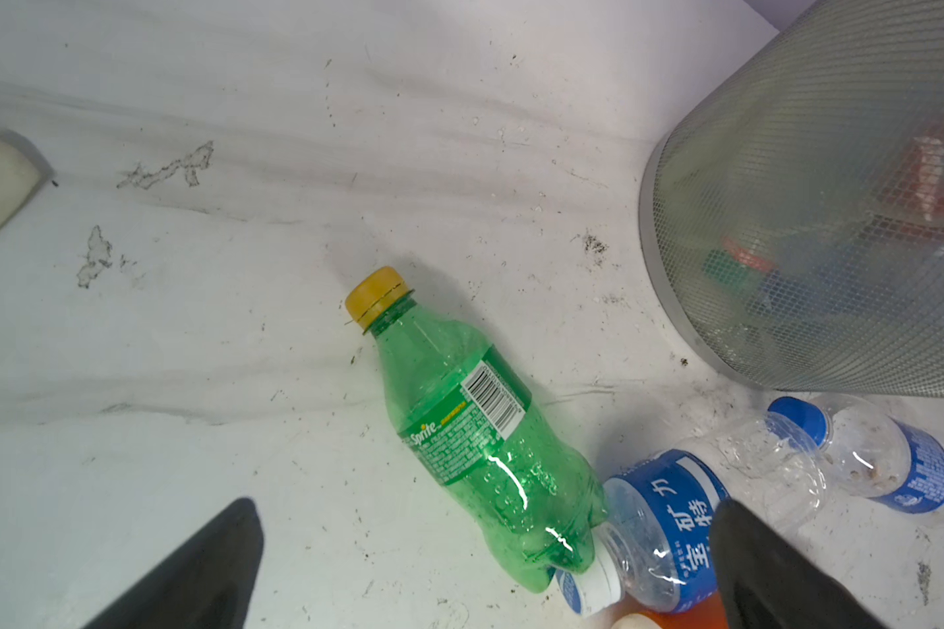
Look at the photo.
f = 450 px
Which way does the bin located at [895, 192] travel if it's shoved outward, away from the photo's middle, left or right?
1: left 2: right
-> 2
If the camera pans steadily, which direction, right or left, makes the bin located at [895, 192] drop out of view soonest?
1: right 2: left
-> 2
